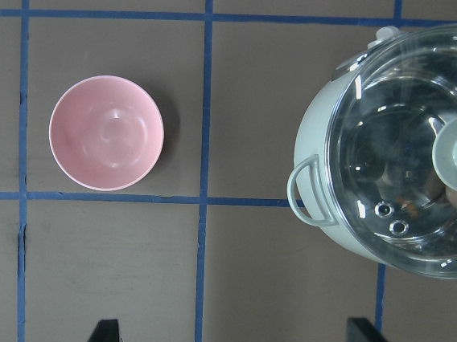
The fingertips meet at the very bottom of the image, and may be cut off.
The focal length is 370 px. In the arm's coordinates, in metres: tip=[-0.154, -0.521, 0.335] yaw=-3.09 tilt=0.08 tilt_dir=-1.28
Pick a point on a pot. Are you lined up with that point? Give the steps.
Pot: pixel (373, 174)
Going straight down, the gripper lands at: (216, 228)
Error right in the picture ≈ 0.186 m
Error up in the picture ≈ 0.069 m
Picture right, in the arm's axes = (cos(yaw), sin(yaw)) = (cos(-3.09), sin(-3.09)) = (-0.999, -0.052)
Picture up, in the arm's axes = (-sin(yaw), cos(yaw)) = (0.052, -0.999)
Move = error right · picture right + error up · picture up = 0.186 · (-0.999, -0.052) + 0.069 · (0.052, -0.999) = (-0.182, -0.079) m
Goal = tip + move = (-0.154, -0.521) + (-0.182, -0.079) = (-0.336, -0.600) m
Length of the move = √((-0.182)² + (-0.079)²) = 0.198 m
Lined up (within 0.02 m)? 0.198 ≥ 0.02, so no
